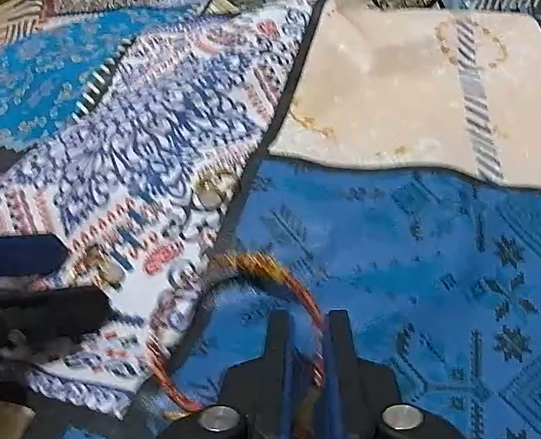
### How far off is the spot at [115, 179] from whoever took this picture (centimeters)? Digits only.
20.4

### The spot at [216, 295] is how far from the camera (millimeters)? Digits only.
157

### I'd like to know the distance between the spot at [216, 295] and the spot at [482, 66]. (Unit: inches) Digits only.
8.9

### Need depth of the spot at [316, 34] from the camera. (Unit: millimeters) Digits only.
276

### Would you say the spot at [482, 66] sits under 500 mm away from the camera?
yes

